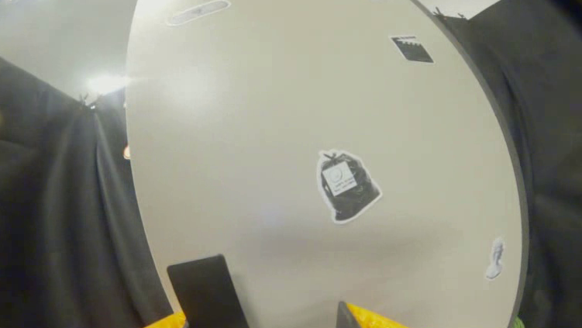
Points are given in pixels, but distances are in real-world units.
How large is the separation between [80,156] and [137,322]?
0.663 meters

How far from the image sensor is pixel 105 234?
0.615 meters

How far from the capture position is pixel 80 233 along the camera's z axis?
535 millimetres

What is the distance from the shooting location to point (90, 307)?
1.420ft

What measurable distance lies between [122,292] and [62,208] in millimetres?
357

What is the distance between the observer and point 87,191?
0.622 meters

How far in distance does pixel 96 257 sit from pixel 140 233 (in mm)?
178

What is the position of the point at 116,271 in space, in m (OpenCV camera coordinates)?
(-0.551, 0.361, 0.588)

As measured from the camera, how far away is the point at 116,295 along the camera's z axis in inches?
21.27

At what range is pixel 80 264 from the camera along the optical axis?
0.484 m

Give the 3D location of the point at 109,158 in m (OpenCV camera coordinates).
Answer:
(-0.612, -0.051, 0.710)

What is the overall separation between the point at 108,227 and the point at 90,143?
356 millimetres

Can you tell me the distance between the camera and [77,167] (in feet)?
2.016

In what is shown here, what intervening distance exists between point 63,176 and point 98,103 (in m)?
0.399

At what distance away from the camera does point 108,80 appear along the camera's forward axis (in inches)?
31.85

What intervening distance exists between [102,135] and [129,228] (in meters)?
0.411

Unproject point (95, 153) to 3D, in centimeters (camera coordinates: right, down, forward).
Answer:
(-68.0, -8.1, 70.6)

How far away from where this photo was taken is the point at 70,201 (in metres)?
0.546
